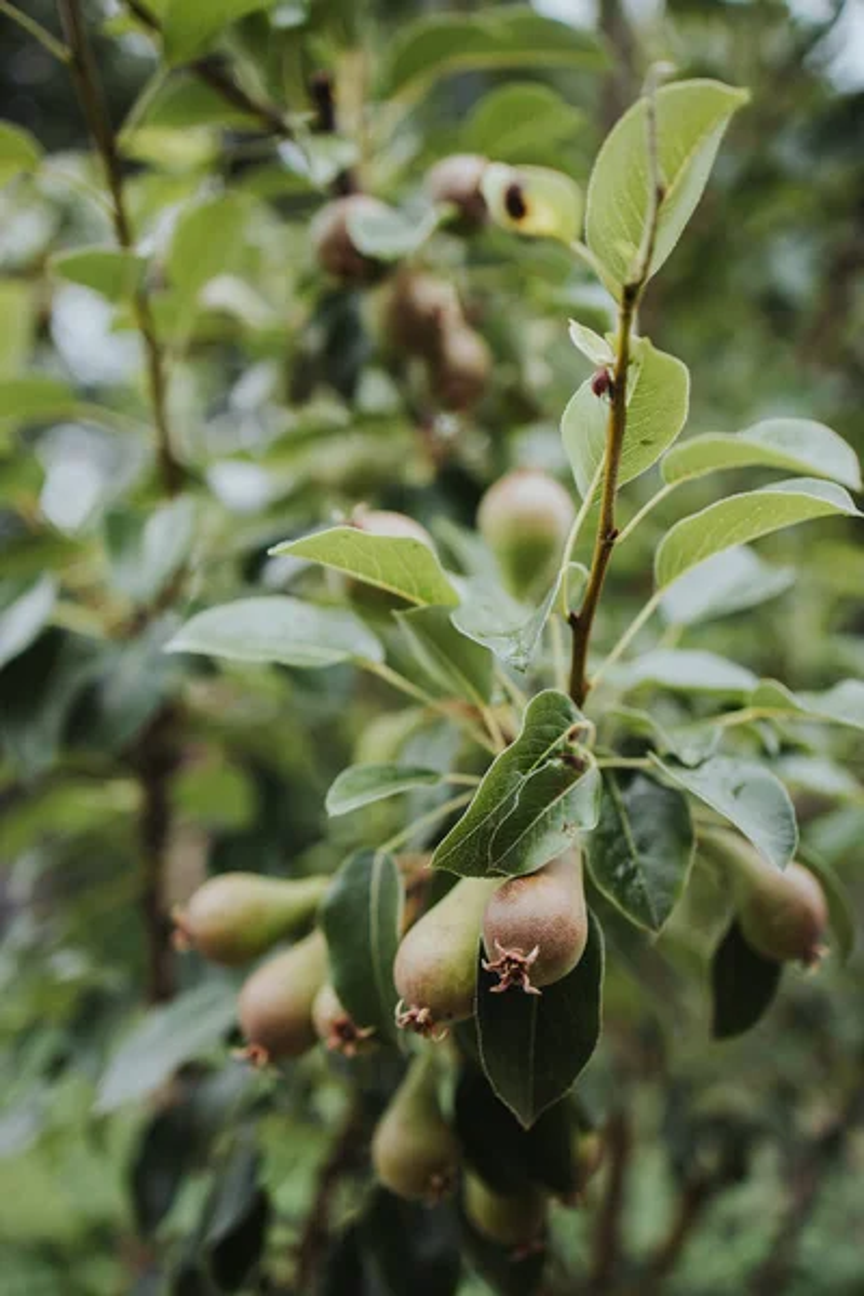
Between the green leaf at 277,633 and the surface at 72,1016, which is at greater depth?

the surface at 72,1016

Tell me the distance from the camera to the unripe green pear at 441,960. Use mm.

399 mm

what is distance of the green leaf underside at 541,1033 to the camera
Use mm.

403 mm

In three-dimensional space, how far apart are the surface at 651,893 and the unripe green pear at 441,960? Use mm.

62 mm

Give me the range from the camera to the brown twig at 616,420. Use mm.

381 mm

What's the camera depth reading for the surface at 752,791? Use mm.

423 mm

